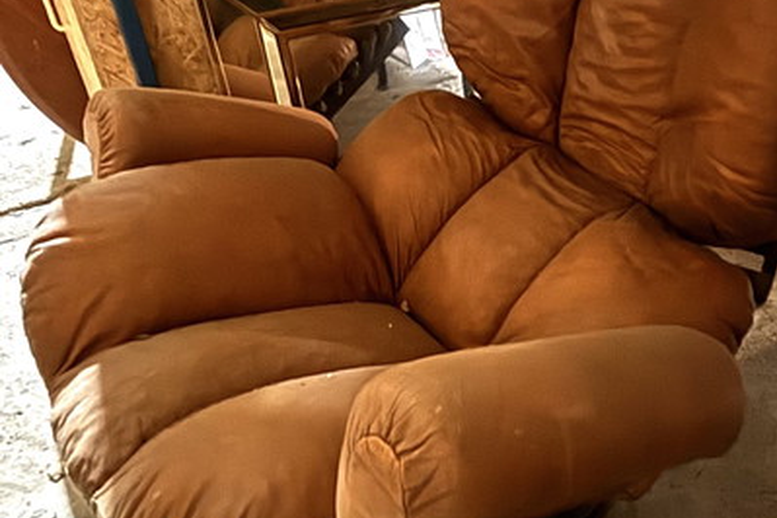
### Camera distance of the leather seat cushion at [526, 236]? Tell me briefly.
124.4 cm from the camera.

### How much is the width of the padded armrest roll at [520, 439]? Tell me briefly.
About 15.6 cm, judging by the image.

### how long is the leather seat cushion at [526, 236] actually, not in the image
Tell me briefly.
Maybe 59.3 cm.

